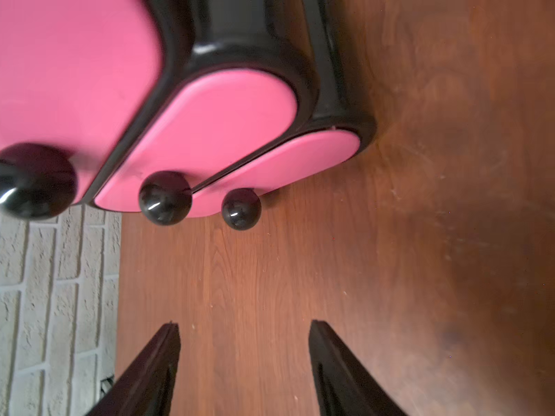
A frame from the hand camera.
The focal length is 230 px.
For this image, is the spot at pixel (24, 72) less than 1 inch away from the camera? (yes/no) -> No
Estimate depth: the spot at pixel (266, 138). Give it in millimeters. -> 110
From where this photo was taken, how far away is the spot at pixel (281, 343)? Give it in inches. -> 7.2
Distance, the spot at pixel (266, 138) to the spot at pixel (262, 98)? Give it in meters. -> 0.027
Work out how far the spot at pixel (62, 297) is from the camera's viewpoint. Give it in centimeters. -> 42.9
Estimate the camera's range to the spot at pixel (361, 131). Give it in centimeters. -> 12.5
